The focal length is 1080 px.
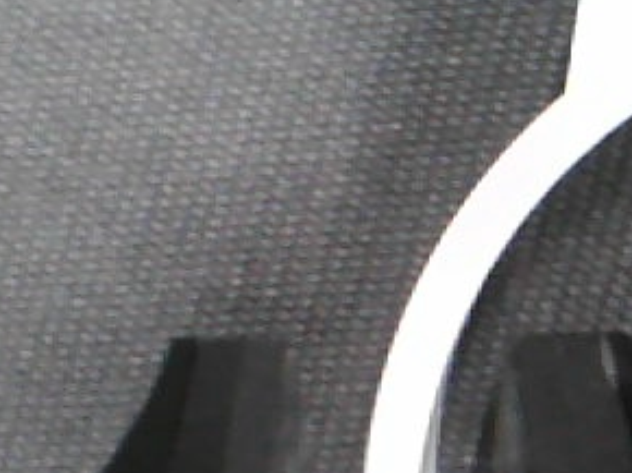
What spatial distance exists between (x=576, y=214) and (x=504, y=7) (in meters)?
0.03

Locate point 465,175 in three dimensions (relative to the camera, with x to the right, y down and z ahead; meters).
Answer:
(0.019, -0.007, 0.133)

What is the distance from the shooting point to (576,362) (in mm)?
106

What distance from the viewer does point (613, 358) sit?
0.347 ft

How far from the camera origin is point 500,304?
13.3 centimetres

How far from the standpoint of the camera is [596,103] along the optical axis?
0.11 meters

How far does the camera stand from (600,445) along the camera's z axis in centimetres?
9.5

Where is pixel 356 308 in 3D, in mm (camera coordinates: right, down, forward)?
(5, 9, 137)

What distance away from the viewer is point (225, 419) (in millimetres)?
99

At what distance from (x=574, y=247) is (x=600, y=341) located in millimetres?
24

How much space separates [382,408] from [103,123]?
0.188 ft

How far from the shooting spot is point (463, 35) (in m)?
0.13

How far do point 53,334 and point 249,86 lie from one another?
4.1cm

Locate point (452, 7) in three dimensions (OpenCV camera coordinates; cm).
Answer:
(1.7, -2.9, 13.3)

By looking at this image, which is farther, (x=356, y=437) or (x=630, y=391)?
(x=356, y=437)

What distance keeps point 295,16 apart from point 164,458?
0.209ft

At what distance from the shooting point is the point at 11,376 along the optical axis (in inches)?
5.81

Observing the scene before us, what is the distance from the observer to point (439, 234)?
0.440ft

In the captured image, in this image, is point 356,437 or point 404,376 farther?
point 356,437

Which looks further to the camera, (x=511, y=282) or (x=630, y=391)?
(x=511, y=282)

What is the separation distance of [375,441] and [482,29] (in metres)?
0.05
